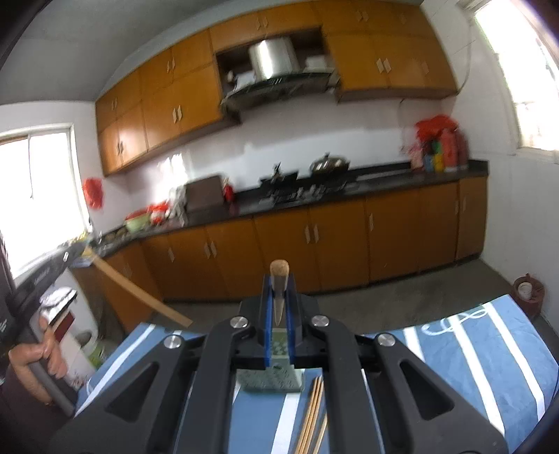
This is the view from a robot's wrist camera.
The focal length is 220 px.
Of the spot at pixel [280, 216] and the spot at pixel [174, 254], the more remote from the camera is the spot at pixel [174, 254].
The spot at pixel [241, 110] sits 1.72 m from the camera.
The distance from the camera to the spot at pixel [97, 233] is 1.66 m.
The depth at the spot at pixel [412, 345] is 0.36 m.
The spot at pixel [171, 206] lies at roughly 2.08 m from the camera.
